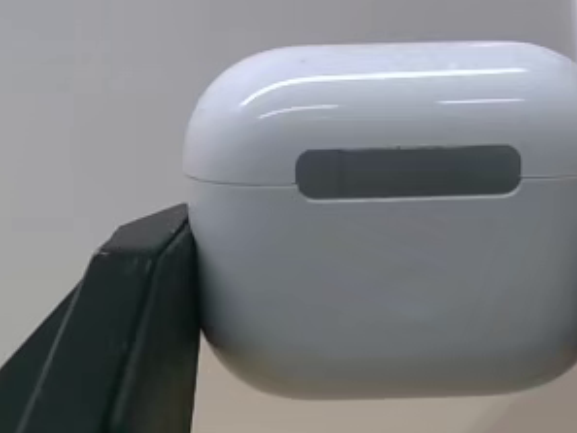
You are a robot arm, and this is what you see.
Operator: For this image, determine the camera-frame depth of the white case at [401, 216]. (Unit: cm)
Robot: 8.3 centimeters
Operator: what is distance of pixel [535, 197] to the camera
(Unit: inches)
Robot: 3.2 inches
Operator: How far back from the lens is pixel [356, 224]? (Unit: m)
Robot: 0.084 meters
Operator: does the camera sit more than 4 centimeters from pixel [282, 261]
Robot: yep
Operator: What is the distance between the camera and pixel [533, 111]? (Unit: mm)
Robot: 80 millimeters
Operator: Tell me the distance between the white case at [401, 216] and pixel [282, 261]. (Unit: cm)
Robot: 1.4 centimeters
